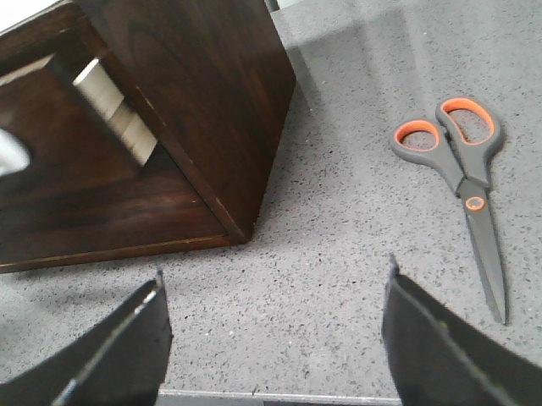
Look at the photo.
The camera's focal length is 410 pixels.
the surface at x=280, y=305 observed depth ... 290 millimeters.
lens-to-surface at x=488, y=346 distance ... 70 millimeters.
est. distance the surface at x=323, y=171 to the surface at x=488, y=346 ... 304 millimeters.
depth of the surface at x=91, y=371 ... 68 millimeters.
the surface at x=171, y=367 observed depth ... 293 millimeters.
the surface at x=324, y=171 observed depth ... 369 millimeters.
